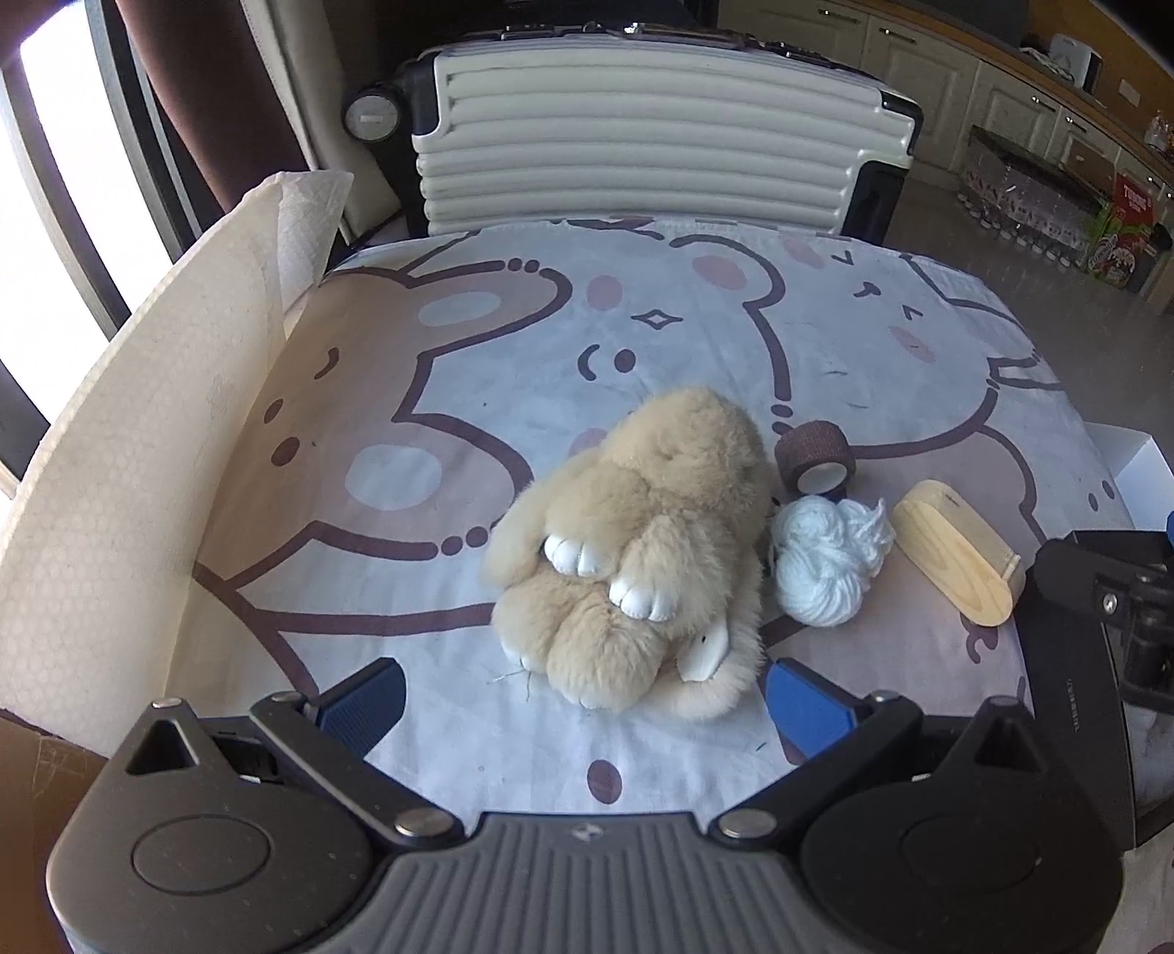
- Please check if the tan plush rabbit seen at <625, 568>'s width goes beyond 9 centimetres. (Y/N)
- Y
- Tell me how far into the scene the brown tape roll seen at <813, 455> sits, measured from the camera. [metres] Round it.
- It's 0.27 metres away.
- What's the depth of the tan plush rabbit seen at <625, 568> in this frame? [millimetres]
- Somewhere near 211 millimetres.
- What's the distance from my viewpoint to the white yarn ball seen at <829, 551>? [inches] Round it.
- The camera is 9 inches from the white yarn ball seen at <829, 551>.
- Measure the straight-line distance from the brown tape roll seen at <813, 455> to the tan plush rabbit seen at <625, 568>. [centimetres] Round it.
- Somewhere around 13 centimetres.
